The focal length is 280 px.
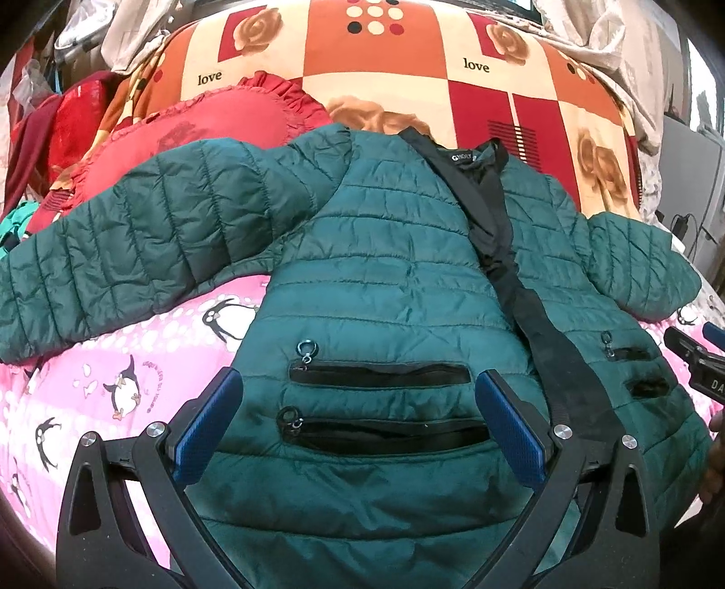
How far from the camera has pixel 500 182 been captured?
33.4 centimetres

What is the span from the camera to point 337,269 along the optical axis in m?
0.25

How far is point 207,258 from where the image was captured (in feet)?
0.81

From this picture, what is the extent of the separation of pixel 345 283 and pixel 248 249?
0.12 meters

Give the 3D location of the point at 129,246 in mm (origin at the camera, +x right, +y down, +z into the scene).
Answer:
(-226, -50, 203)

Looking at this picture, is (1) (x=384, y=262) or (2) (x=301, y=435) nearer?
(2) (x=301, y=435)

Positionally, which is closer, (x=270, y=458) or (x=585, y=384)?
(x=270, y=458)

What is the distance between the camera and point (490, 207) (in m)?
0.32

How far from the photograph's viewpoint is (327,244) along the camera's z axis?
271 millimetres

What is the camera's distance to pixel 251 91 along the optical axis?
0.34m

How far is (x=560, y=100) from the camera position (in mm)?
364

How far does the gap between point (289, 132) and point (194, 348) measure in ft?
1.08

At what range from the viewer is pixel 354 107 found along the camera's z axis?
15.34 inches

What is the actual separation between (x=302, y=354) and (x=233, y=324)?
0.08m

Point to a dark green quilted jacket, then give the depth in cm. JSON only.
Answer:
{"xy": [385, 281], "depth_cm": 23.9}

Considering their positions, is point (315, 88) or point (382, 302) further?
point (315, 88)

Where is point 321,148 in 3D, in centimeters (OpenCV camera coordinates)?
(-4.7, -18.9, 31.7)

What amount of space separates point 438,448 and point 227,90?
0.53m

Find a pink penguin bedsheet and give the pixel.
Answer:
[113, 385]
